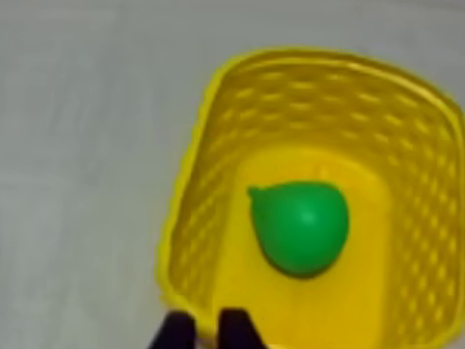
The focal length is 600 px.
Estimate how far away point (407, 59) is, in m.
0.536
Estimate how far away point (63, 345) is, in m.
0.397
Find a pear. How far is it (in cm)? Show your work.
Location: (297, 225)
Opposite edges: (296, 181), (307, 277)
Size in pixels = √((307 − 296)² + (277 − 181)²) = 97 px
True size ≈ 6.7 cm
Depth = focal length × true size / size in pixels = 600 × 6.7 / 97 = 41.4 cm
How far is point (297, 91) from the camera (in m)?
0.426
